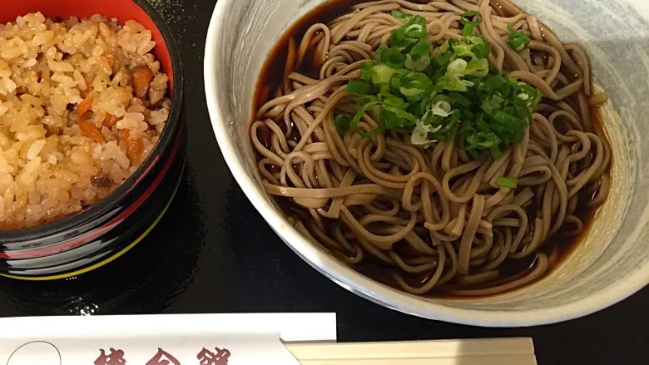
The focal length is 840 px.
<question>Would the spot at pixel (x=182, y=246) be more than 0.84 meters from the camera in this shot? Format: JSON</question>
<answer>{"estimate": false}</answer>
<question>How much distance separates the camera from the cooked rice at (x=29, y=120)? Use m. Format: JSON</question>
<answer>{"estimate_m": 0.331}</answer>
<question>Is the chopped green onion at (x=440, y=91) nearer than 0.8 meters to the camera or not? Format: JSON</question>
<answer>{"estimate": true}</answer>
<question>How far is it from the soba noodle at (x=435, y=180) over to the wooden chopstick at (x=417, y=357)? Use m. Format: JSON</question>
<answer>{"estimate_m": 0.068}</answer>
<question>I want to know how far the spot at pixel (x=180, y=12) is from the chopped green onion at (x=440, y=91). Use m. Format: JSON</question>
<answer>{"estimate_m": 0.140}</answer>
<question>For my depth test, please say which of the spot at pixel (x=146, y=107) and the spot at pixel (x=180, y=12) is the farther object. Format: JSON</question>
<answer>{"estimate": "spot at pixel (x=180, y=12)"}</answer>
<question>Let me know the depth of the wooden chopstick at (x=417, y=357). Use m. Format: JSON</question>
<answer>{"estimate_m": 0.318}</answer>
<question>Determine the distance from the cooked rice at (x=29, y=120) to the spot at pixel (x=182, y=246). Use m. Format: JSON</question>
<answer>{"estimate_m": 0.081}</answer>
